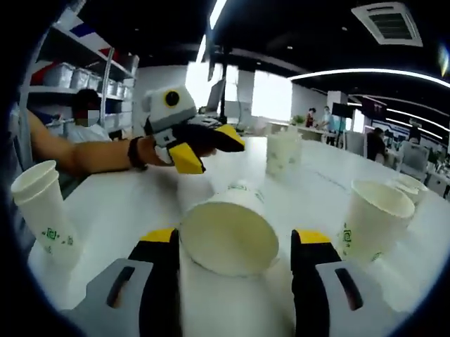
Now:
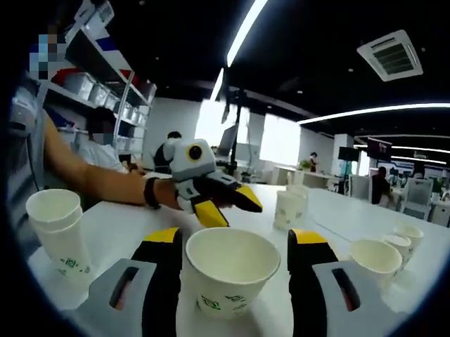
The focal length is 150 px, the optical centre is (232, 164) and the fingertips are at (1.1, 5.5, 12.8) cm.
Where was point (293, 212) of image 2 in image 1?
[286, 157]
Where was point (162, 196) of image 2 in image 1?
[146, 154]
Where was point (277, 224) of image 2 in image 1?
[269, 170]
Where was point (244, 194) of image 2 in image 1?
[224, 132]
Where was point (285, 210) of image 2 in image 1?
[276, 154]
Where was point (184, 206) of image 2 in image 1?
[162, 155]
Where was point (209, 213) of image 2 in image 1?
[184, 157]
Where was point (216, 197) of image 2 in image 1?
[197, 142]
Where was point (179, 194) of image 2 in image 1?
[157, 144]
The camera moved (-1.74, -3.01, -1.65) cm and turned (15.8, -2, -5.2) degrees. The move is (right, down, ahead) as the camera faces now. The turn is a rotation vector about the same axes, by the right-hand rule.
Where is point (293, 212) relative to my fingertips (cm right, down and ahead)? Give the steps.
Match in image 1: (286, 157)
Lens distortion: small
Corrected for the turn = (286, 157) rotated by (-15.8, 2, 5.2) degrees = (292, 205)
Parallax in y = 205 - 212 = -7 px, too small to triangulate
Depth by eye ~ 30.7 cm
Right of the camera ~ 14.0 cm
Down from the camera ~ 11.0 cm
From the fingertips = (right, down, depth) - fingertips = (14.0, 11.0, 30.7) - (1.1, 5.5, 12.8) = (12.9, 5.5, 17.9) cm
Between the fingers? no
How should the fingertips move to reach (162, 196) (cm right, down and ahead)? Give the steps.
Match in image 1: (146, 154)
Lens distortion: too large to triangulate
Depth by eye ~ 28.1 cm
Right of the camera ~ -14.6 cm
Down from the camera ~ 6.7 cm
From the fingertips = (right, down, depth) - fingertips = (-14.6, 6.7, 28.1) - (1.1, 5.5, 12.8) = (-15.7, 1.2, 15.3) cm
Between the fingers? no
